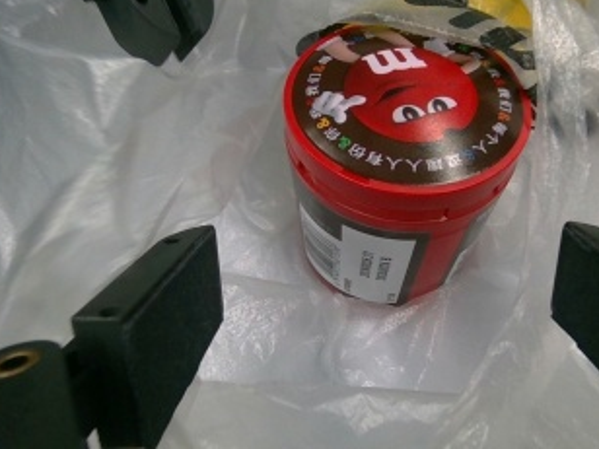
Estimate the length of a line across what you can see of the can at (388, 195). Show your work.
Physical size ≈ 8.6 cm
Edge pixels: (368, 300), (421, 35)
Size in the image = sqrt((421 - 368)^2 + (300 - 35)^2) = 270 px
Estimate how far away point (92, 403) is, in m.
0.061
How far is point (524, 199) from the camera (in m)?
0.180
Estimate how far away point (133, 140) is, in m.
0.192
